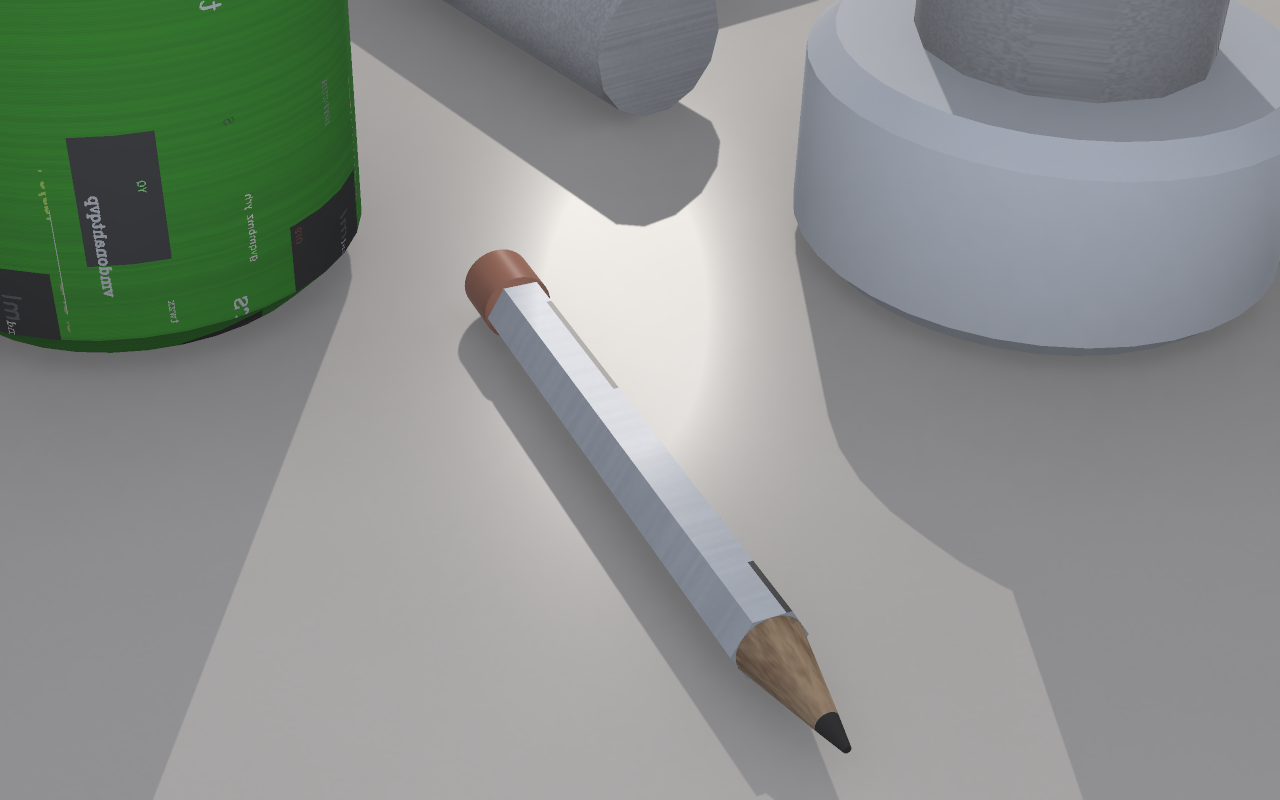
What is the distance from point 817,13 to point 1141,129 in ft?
0.42

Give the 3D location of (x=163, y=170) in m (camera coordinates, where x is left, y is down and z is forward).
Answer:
(0.063, -0.030, 0.238)

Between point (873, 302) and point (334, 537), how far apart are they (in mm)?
95

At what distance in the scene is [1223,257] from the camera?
25.7 cm

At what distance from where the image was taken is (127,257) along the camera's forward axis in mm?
243

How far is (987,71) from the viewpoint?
0.26 metres

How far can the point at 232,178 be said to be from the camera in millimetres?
244

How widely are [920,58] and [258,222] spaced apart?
3.89 inches

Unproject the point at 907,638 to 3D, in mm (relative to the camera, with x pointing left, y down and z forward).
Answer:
(-32, 28, 214)

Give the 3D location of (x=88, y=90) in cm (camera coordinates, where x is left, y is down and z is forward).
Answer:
(7.0, -3.9, 22.9)

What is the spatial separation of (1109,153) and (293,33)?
0.366 feet

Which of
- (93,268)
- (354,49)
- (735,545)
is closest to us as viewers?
(735,545)

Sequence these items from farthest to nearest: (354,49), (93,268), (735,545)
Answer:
(354,49), (93,268), (735,545)

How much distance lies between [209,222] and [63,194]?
0.76 inches

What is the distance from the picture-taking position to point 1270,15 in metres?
0.37

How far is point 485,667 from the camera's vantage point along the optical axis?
0.21 metres

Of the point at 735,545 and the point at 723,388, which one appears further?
the point at 723,388

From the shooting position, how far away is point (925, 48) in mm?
268

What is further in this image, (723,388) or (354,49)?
(354,49)

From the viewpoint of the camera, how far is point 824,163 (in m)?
0.27

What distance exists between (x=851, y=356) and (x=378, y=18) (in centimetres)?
14.3

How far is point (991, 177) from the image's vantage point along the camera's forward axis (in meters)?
0.25
